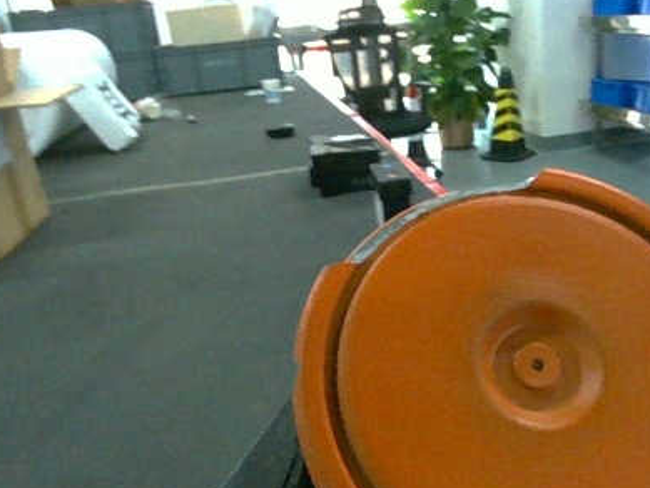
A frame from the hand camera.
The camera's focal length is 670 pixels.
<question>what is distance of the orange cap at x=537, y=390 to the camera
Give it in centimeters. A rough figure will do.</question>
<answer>7 centimeters</answer>
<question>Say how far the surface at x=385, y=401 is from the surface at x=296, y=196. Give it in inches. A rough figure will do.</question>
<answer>50 inches</answer>
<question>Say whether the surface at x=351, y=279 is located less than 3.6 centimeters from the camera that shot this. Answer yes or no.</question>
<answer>no</answer>
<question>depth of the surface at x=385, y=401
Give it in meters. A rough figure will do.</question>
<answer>0.07 meters</answer>
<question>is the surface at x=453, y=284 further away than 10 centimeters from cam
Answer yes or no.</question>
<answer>no</answer>
